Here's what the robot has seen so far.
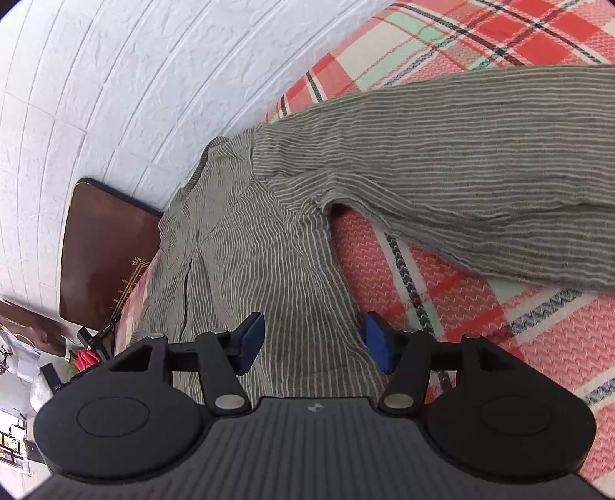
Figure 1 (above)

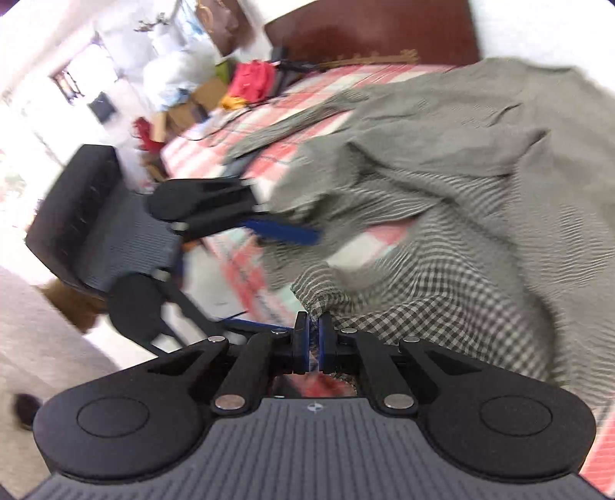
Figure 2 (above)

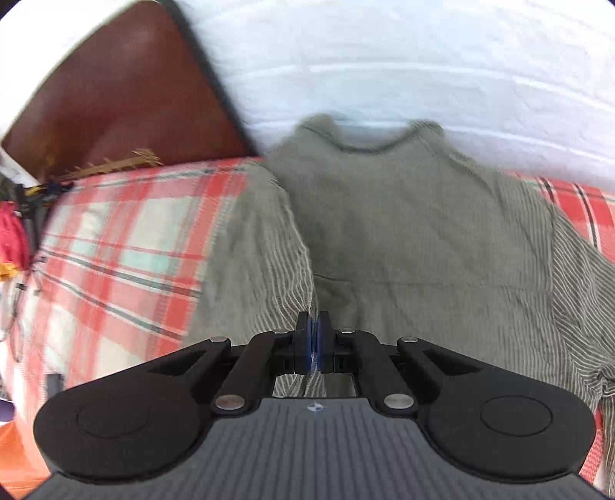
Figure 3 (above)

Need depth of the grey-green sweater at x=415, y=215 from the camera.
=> Depth: 8.3 in.
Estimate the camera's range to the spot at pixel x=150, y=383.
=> Roughly 2.1 in from the viewpoint.
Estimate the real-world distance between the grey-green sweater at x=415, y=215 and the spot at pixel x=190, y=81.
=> approx 9.5 in
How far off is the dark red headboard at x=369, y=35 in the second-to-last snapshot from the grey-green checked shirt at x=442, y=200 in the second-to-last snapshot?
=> Somewhere around 23.0 in.
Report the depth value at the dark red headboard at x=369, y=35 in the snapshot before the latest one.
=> The dark red headboard at x=369, y=35 in the snapshot before the latest one sits about 22.0 in away.
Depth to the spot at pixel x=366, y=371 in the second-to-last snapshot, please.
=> It's about 2.6 in away.
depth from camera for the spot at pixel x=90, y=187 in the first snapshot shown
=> Roughly 15.9 in.
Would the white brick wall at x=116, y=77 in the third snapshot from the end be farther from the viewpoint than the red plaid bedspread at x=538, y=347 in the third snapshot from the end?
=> yes
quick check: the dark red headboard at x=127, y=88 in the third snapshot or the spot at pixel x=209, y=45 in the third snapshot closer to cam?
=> It's the spot at pixel x=209, y=45 in the third snapshot.
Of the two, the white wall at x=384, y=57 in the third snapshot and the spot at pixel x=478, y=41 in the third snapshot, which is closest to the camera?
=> Should be the spot at pixel x=478, y=41 in the third snapshot.
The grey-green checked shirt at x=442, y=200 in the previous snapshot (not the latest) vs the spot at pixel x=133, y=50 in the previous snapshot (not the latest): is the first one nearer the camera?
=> yes
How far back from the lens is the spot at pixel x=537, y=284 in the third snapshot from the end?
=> I'd estimate 3.7 in.
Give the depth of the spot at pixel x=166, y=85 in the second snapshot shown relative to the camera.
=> About 42.2 in from the camera.
